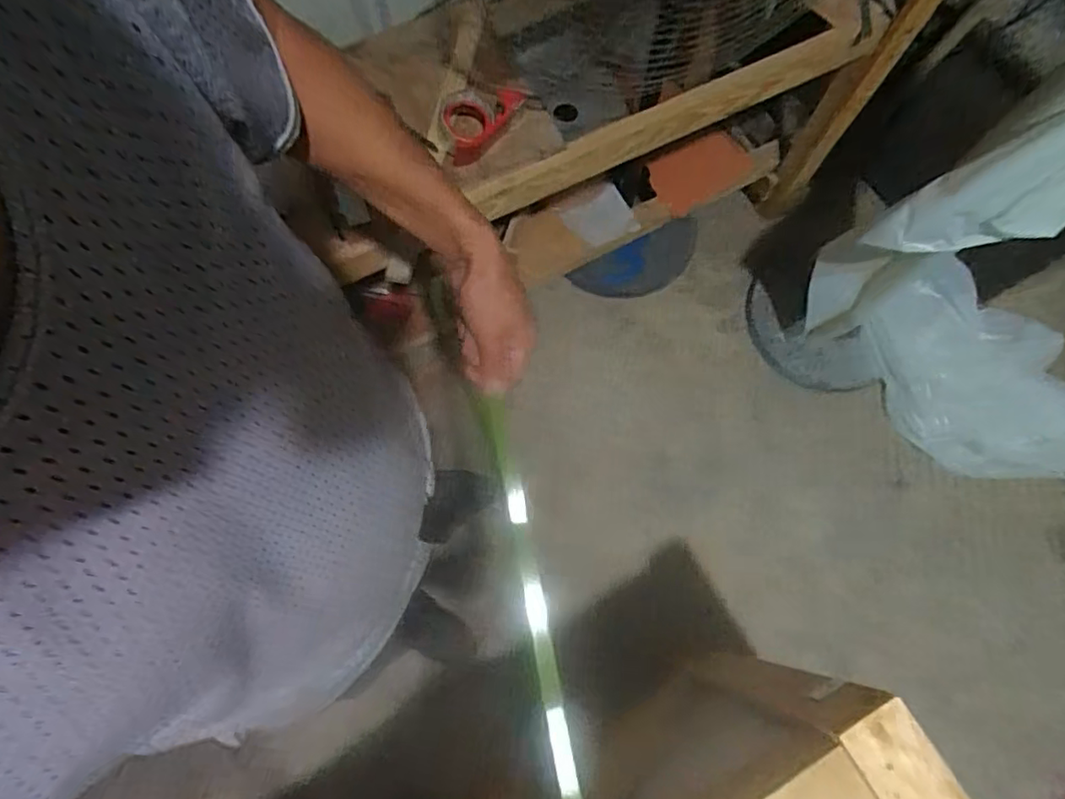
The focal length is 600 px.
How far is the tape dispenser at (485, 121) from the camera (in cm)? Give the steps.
Endpoints: (524, 91), (454, 165)
Real size ≈ 16.2 cm
Size in pixels = √((524 − 454)² + (165 − 91)²) = 102 px
Depth = focal length × real size ÷ size in pixels = 600 × 16.2 ÷ 102 = 95.3 cm
